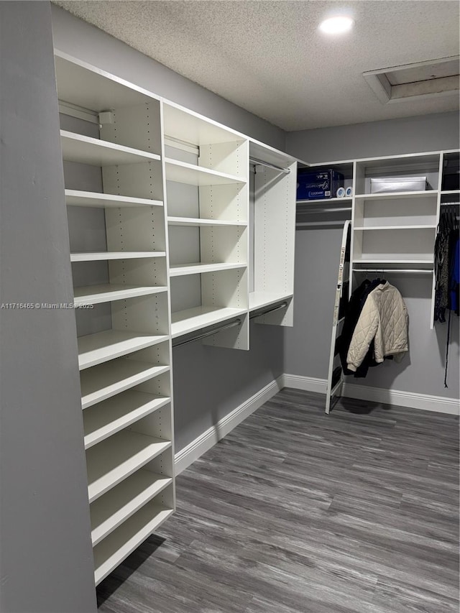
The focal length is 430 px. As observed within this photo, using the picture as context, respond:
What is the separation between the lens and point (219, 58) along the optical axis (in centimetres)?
240

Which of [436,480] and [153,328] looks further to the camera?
[436,480]

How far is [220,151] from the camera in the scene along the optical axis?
2818mm

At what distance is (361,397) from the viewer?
4.21m

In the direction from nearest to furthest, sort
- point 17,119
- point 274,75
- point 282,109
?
point 17,119
point 274,75
point 282,109

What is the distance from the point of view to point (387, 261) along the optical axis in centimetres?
367

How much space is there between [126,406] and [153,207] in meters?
0.94

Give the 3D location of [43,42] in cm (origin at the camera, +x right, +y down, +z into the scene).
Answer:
(-54, -76, 124)

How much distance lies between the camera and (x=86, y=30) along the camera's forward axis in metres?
2.02

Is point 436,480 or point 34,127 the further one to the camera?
point 436,480

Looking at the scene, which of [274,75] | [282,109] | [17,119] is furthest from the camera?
[282,109]

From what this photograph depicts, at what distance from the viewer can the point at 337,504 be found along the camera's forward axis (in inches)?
102

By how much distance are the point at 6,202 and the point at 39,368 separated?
49 centimetres

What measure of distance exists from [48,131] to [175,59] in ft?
4.78

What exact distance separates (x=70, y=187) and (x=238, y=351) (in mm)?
2055

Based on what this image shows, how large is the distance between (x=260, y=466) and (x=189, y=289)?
1.33m

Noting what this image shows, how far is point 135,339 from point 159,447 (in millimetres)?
551

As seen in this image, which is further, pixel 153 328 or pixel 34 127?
pixel 153 328

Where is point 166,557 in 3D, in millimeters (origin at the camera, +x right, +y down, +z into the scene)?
(-320, 1261, 2174)

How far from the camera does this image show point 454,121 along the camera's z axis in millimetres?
3549

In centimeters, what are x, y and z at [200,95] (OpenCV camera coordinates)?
(-19, -140, 288)

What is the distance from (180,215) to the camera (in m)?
2.78

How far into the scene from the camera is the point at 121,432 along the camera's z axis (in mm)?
2242
